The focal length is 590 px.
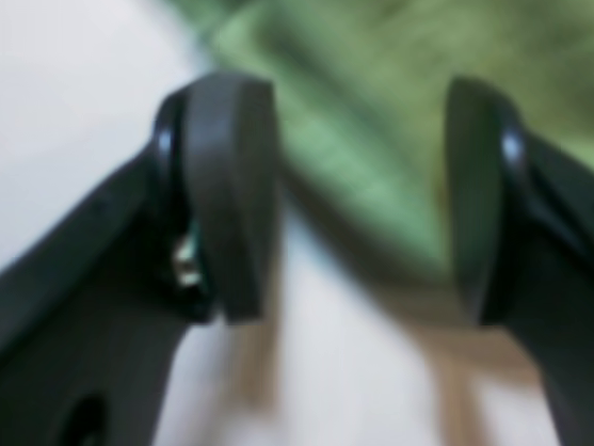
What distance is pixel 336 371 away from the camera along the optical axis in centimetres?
14.5

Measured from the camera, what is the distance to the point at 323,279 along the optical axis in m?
0.141

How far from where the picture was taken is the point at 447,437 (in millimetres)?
150

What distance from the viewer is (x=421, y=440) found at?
15.0 cm

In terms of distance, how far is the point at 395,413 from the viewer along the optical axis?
148 mm

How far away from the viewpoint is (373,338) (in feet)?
0.474

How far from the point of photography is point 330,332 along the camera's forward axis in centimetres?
14.3

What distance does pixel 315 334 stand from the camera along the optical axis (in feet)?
0.469
